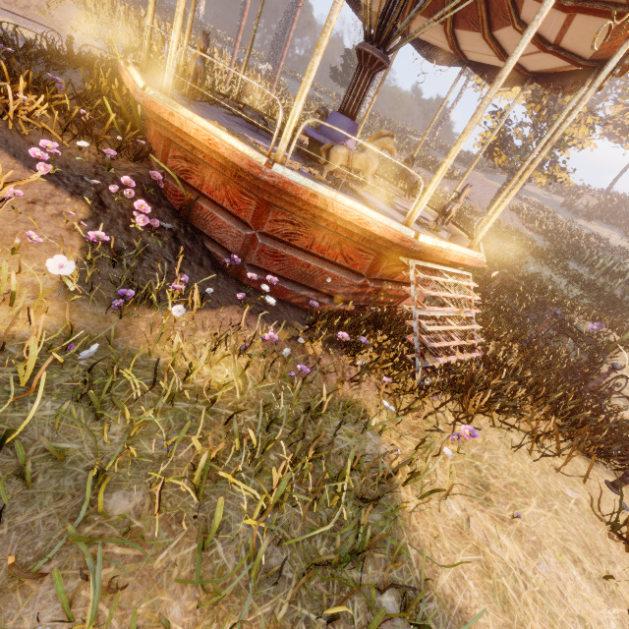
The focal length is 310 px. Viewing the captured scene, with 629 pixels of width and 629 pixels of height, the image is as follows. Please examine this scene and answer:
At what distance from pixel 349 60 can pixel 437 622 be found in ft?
148

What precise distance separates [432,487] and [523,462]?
1561 millimetres

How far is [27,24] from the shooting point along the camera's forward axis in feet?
42.4

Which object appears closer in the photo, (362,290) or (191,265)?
(191,265)

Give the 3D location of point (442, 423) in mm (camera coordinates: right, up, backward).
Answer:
(1582, -1339, -3879)

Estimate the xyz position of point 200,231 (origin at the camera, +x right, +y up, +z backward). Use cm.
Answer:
(-175, 128, -485)

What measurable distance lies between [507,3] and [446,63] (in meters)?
3.50

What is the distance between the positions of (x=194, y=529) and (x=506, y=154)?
20.0 meters

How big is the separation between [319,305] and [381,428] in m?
2.34

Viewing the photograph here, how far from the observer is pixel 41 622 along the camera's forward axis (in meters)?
1.34

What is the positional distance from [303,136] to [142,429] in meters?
10.0

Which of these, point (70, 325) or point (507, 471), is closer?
point (70, 325)

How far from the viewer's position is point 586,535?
127 inches

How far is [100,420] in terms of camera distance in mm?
2184

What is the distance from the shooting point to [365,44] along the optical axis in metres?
5.81

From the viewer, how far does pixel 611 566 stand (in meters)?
3.03

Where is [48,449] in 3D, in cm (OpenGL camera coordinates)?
(-144, -73, -170)

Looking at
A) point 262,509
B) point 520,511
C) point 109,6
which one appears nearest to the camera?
point 262,509

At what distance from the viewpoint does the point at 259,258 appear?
4633 millimetres

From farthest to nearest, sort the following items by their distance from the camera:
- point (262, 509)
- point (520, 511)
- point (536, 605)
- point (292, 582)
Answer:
point (520, 511) > point (536, 605) > point (262, 509) > point (292, 582)

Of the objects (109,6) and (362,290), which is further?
(109,6)

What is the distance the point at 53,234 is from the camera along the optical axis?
351cm

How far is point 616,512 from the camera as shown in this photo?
3473mm
